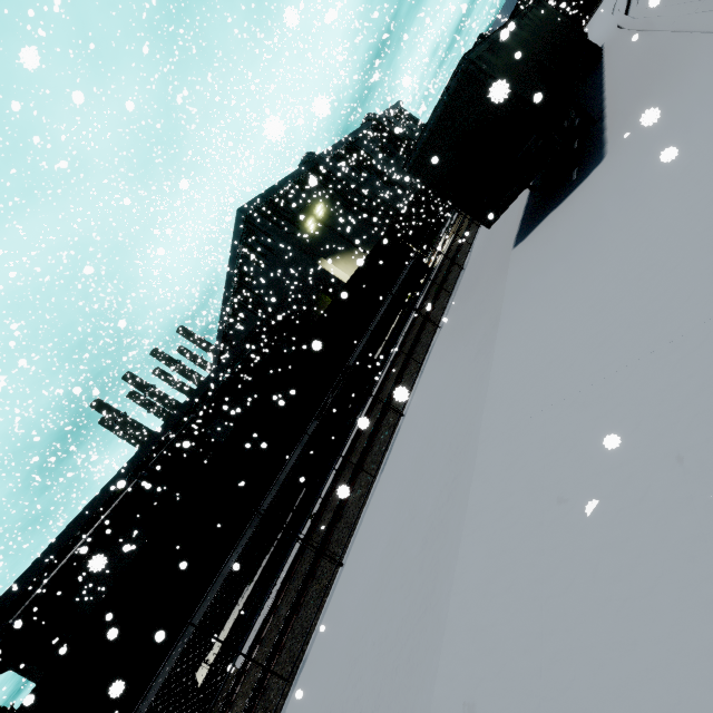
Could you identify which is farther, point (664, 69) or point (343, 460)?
point (343, 460)

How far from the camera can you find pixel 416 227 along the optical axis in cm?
4069

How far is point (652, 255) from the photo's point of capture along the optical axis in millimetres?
4277

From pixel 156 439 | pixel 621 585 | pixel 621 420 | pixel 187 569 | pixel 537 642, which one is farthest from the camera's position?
pixel 156 439

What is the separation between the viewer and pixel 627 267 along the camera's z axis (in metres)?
4.56

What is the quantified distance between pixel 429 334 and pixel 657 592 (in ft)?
36.7

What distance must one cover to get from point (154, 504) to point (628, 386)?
28155mm

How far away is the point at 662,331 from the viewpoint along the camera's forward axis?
11.3 feet

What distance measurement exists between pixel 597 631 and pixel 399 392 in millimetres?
2214

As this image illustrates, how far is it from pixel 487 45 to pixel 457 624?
11.6m

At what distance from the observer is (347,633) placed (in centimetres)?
578

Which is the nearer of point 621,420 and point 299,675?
point 621,420

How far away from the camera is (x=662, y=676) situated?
6.56 feet

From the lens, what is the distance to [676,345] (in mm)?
3215

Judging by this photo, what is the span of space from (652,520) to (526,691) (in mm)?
1543

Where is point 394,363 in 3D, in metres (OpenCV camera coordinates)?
(1.69, 0.32, 15.66)

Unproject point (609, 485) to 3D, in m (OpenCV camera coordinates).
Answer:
(2.12, 1.08, 2.98)

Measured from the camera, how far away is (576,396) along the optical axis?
4008 mm

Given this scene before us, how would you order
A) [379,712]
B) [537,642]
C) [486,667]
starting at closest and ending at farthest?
[537,642] < [486,667] < [379,712]

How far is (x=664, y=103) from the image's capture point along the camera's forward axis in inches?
261

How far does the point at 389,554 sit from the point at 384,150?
51407 mm

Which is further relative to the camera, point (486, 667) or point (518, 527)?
point (518, 527)

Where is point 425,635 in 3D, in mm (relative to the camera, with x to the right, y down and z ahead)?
(887, 3614, 4617)
